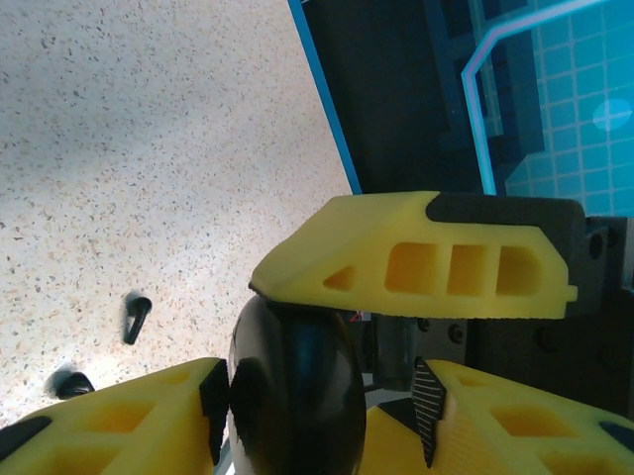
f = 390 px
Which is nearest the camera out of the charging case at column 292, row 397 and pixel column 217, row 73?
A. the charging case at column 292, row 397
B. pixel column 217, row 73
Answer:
A
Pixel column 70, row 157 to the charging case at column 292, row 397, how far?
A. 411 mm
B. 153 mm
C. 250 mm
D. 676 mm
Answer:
C
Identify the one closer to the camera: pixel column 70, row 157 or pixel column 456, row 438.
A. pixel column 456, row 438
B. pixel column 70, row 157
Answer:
A
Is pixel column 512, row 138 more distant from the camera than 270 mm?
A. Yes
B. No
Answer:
A
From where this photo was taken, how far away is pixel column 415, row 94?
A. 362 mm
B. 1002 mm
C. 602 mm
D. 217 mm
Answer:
C
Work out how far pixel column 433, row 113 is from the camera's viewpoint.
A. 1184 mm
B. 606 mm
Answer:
B
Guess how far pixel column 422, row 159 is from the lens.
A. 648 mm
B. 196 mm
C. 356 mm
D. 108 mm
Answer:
A
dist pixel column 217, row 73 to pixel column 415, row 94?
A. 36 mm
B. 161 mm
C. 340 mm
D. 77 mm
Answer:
C
